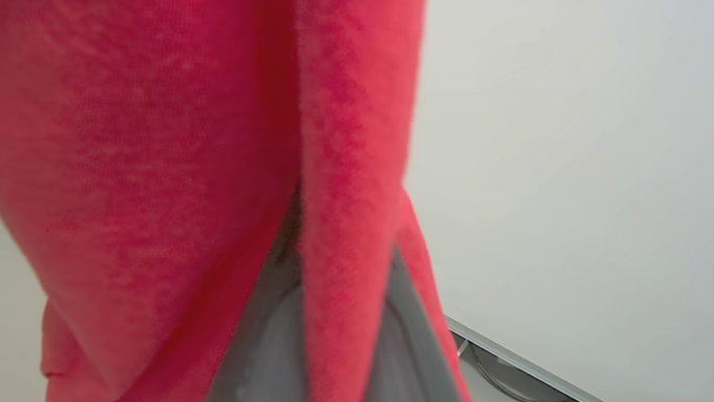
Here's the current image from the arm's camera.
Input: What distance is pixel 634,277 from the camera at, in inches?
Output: Roughly 22.0 inches.
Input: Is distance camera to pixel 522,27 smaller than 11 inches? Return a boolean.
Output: False
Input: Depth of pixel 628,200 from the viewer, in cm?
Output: Roughly 52.7 centimeters.
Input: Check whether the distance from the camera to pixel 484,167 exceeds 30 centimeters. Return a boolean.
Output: True
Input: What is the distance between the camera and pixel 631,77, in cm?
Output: Roughly 47.4 centimeters.
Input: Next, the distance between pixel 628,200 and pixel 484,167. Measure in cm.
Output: Roughly 15.0 centimeters.
